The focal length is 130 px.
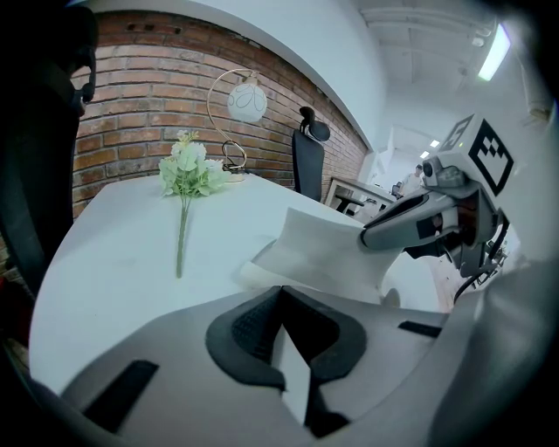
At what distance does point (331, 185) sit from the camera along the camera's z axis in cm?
153.2

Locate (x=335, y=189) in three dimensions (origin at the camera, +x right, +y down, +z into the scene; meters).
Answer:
(0.685, -0.429, 1.551)

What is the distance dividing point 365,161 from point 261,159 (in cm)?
244.6

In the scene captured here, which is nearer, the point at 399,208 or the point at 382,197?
the point at 399,208

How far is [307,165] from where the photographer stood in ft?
2.35

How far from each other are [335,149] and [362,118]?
0.55 m

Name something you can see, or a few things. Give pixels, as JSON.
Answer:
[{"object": "case", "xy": [327, 249]}]

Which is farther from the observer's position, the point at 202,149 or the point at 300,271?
the point at 202,149

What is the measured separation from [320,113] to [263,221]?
113.8cm

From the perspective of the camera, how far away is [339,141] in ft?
4.12

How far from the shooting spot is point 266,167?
79.3cm

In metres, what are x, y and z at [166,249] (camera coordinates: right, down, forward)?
(-0.139, 0.032, 0.129)

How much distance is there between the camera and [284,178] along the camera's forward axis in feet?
3.12

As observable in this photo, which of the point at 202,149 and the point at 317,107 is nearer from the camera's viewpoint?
the point at 202,149

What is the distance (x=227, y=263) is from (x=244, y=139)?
2.234 feet

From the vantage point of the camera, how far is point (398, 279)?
16.6 cm

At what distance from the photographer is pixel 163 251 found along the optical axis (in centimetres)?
12.4

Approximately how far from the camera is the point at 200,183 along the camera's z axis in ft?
0.82
